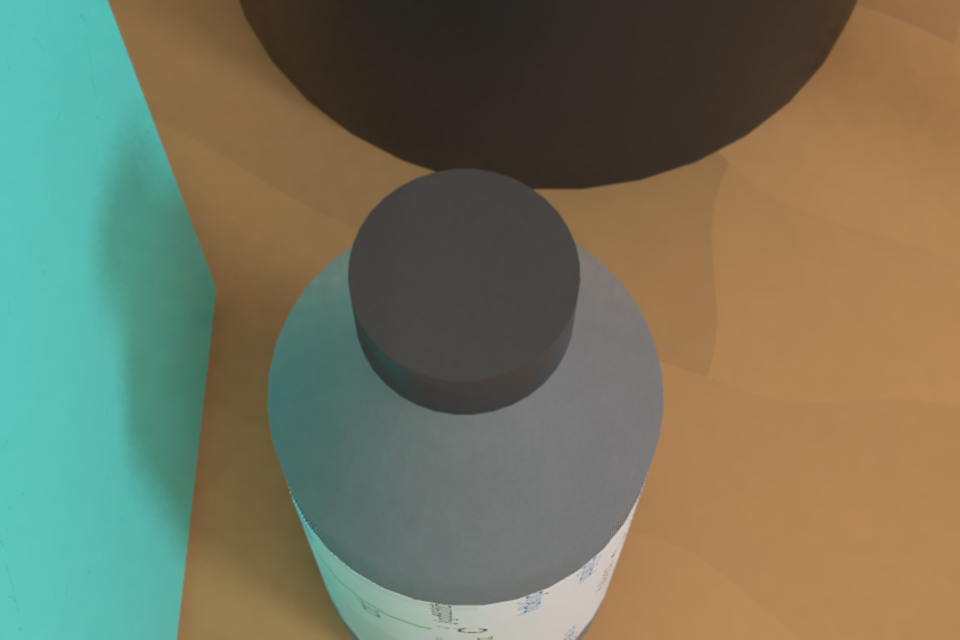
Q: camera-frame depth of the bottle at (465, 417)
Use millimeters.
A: The range from the camera to the bottle at (465, 417) is 212 millimetres.
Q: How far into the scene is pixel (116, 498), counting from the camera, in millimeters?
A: The distance between the lens and pixel (116, 498) is 269 millimetres.
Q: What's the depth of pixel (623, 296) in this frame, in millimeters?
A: Pixel (623, 296) sits 245 millimetres from the camera.
